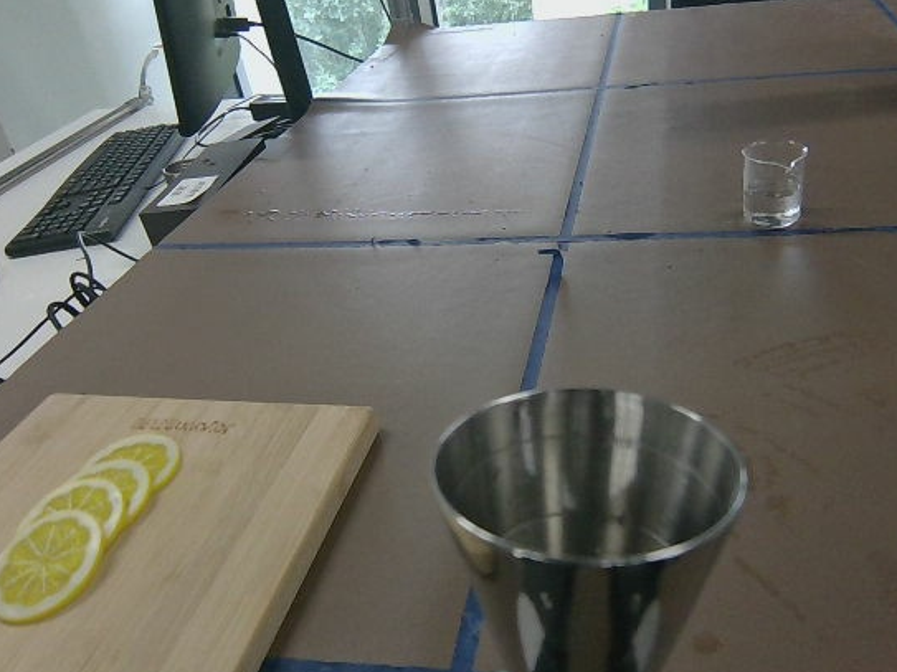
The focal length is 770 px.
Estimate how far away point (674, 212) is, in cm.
67.5
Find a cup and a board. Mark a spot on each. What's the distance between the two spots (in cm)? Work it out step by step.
Cup: pixel (773, 180), depth ≈ 61.4 cm
Board: pixel (240, 515), depth ≈ 40.2 cm
Difference across the image ≈ 40.8 cm
Depth difference = 61.4 - 40.2 = 21.2 cm
Total distance = √(difference across the image² + depth difference²) = √(40.8² + 21.2²) = 46.0 cm
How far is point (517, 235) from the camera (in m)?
0.67
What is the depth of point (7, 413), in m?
0.53
